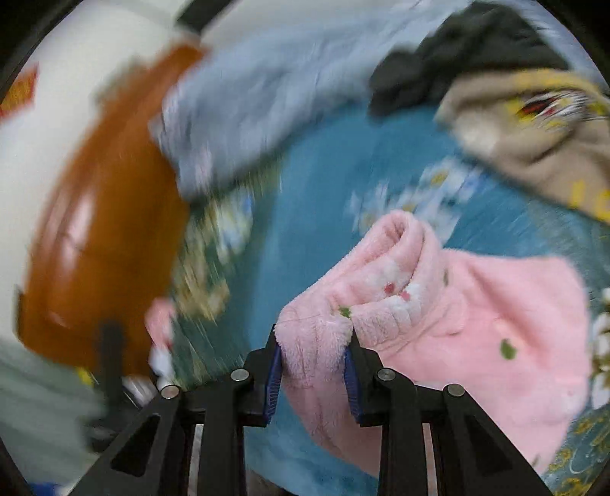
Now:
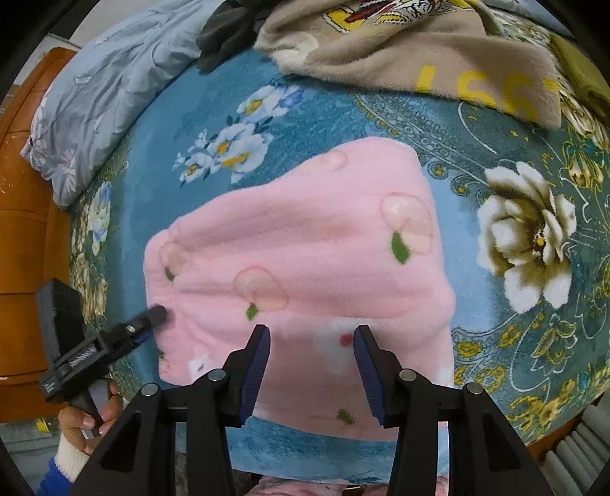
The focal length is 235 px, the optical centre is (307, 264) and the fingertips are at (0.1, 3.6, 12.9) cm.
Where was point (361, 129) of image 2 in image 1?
[531, 235]
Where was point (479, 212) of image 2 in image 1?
[594, 324]
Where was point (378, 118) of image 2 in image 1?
[544, 227]
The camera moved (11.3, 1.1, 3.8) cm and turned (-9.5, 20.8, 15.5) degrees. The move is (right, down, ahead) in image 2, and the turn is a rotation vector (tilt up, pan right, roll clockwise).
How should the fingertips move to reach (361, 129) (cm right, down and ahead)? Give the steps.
Match in image 1: (531, 235)
Lens distortion: too large to triangulate
Depth by eye ≈ 22.2 cm
Right of the camera ≈ 5.9 cm
Down from the camera ≈ -14.8 cm
Offset = (right, down, depth) − fingertips = (5.9, -14.8, 22.2) − (0.1, 3.6, 12.9) = (5.8, -18.4, 9.3) cm
Between the fingers? no
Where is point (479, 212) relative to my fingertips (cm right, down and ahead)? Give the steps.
Match in image 1: (594, 324)
Lens distortion: too large to triangulate
Depth by eye ≈ 17.1 cm
Right of the camera ≈ 15.9 cm
Down from the camera ≈ -4.8 cm
Offset = (right, down, depth) − fingertips = (15.9, -4.8, 17.1) − (0.1, 3.6, 12.9) = (15.8, -8.4, 4.2) cm
Between the fingers? no
